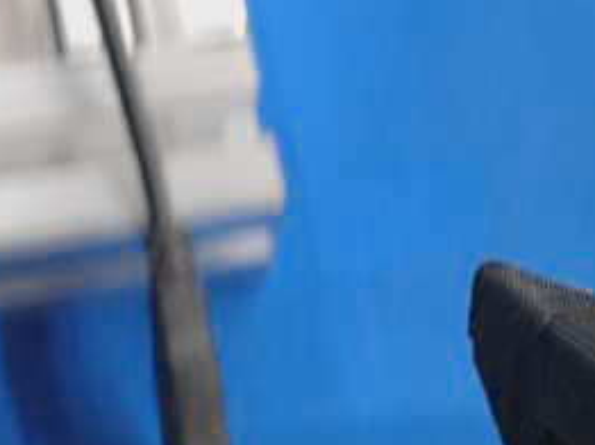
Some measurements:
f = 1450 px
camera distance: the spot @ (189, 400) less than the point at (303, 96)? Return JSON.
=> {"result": true}
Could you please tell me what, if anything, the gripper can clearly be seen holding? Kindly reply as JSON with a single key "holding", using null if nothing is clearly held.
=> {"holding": null}
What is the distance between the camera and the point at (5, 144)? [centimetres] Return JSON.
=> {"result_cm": 22}
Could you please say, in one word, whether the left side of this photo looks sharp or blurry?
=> Blurry
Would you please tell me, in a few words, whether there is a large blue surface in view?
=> Yes, there is.
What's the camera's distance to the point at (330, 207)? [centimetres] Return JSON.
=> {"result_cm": 25}
